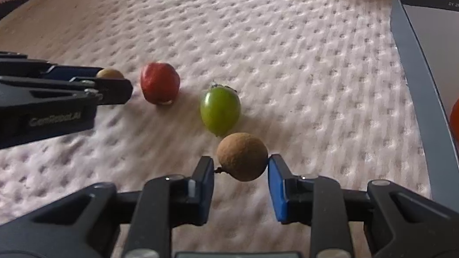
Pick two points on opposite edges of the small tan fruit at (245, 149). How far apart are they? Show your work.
Actual size ≈ 2.1 cm
Opposite edges: (231, 175), (254, 136)
Apparent size = sqrt((254 - 231)^2 + (175 - 136)^2) = 45 px
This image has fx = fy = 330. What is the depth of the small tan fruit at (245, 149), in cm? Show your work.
Distance from the camera = focal length * actual size / apparent size = 330 * 2.1 / 45 = 15.4 cm
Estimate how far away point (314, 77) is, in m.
0.26
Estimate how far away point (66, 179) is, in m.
0.19
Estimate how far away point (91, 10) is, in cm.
38.1
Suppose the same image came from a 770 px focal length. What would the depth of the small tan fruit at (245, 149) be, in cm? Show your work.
Distance from the camera = focal length * actual size / apparent size = 770 * 2.1 / 45 = 35.9 cm
